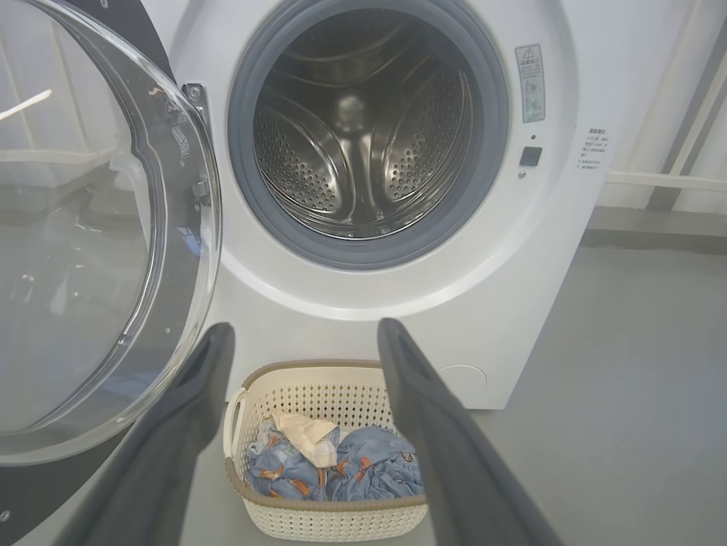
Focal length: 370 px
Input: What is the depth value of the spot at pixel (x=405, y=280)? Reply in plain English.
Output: The distance between the lens and the spot at pixel (x=405, y=280) is 55.2 centimetres.
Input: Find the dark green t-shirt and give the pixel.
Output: I can't spot any dark green t-shirt.
